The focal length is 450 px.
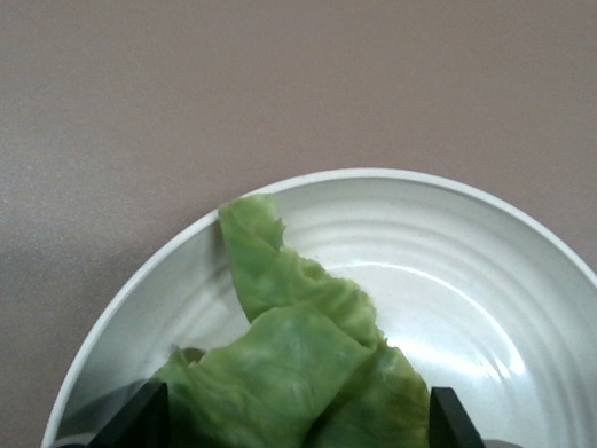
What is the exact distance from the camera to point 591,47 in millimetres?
189

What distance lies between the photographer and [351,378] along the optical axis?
0.137m

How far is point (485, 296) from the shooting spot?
6.17 inches

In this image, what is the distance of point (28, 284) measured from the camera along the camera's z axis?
15.6cm

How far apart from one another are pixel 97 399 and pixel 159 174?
0.254 ft

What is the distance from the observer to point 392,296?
0.157 m

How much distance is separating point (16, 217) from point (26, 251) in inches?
0.50

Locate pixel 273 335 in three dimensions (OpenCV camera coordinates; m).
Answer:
(-0.007, 0.033, 0.132)

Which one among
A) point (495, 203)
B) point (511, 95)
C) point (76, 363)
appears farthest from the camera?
point (511, 95)

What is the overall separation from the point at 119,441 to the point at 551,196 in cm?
17.6

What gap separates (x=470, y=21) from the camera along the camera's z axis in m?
0.186

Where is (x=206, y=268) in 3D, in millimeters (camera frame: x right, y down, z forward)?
(-30, 15, 148)

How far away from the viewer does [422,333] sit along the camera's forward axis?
0.156m

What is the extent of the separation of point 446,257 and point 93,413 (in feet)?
0.411

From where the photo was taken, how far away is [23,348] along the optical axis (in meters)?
0.153

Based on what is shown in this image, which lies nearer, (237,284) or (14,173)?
(237,284)

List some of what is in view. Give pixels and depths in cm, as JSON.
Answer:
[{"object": "soft crinkled green lettuce leaf", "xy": [301, 407], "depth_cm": 13.0}]

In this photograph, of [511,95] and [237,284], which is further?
[511,95]
